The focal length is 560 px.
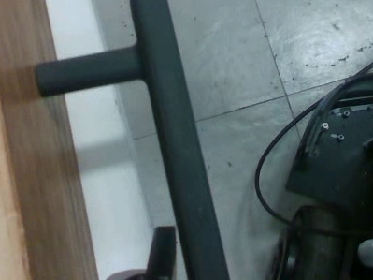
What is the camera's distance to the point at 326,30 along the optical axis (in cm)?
88.0

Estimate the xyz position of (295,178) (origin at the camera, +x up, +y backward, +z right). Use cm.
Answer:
(-4.8, -70.0, 13.6)

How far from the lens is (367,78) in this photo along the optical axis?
69.2cm

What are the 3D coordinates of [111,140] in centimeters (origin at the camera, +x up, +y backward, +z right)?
(0.0, -27.5, -3.6)

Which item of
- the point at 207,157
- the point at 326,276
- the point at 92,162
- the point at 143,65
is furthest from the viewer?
the point at 207,157

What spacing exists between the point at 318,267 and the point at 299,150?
0.471 ft

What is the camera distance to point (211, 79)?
87.0 cm

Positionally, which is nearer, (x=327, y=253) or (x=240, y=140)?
(x=327, y=253)

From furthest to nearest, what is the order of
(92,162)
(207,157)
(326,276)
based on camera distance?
(207,157)
(326,276)
(92,162)

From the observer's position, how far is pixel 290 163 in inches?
32.99

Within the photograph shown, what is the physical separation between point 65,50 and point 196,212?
12.0 centimetres

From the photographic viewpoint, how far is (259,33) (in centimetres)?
88.2

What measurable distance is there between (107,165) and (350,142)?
495mm

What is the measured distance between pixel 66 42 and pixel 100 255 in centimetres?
10.5

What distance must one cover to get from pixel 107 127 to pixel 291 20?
666mm

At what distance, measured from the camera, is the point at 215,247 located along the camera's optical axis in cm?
20.7

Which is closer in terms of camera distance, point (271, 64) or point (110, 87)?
point (110, 87)

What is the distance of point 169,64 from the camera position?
21.2 cm

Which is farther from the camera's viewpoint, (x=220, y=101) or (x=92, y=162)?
(x=220, y=101)

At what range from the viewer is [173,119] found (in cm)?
20.8

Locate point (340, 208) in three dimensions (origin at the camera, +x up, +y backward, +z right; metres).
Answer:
(-0.084, -0.693, 0.190)

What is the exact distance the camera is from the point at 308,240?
2.220ft

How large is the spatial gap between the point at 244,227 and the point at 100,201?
0.579 m
